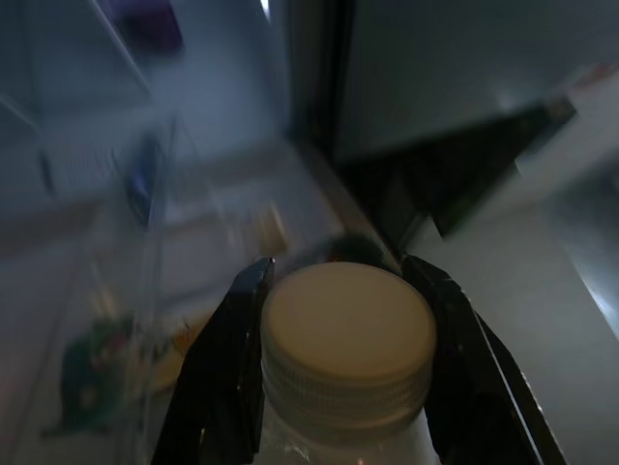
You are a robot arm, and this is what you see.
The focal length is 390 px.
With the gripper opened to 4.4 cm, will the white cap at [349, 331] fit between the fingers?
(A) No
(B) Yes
B
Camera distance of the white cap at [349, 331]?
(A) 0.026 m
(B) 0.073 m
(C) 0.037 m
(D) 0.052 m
B
